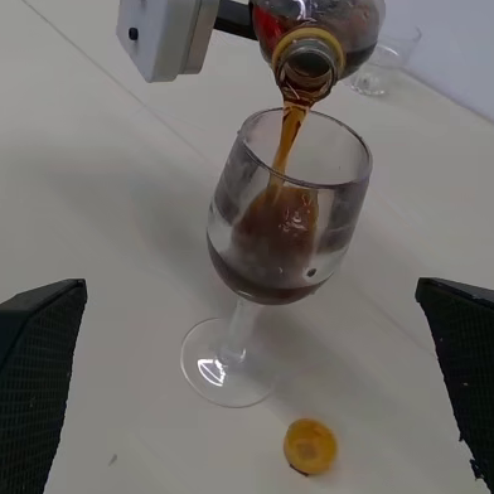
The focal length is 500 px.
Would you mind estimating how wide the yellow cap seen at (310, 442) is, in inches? 1.2
